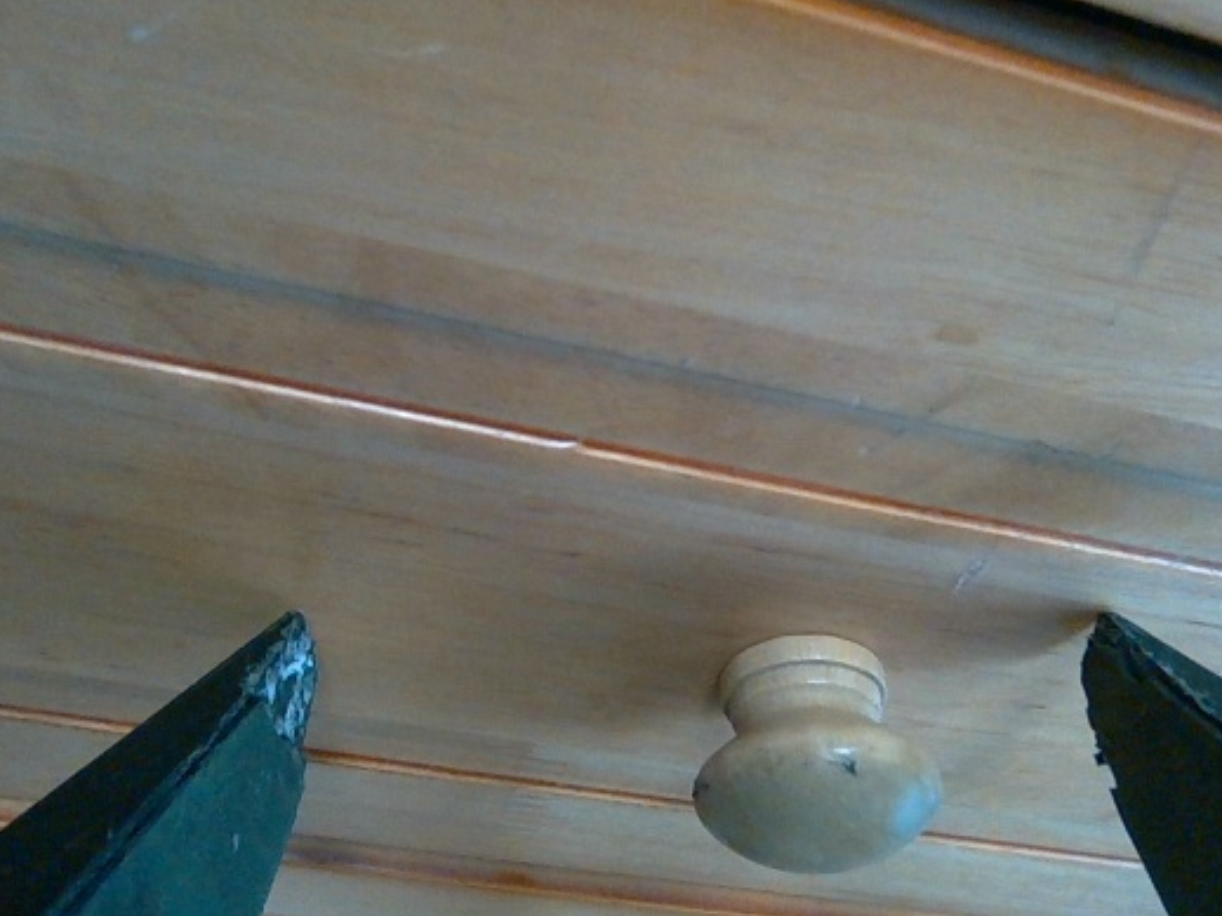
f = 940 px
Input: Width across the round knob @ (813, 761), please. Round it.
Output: ~2 cm
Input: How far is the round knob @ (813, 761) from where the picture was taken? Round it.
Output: ~9 cm
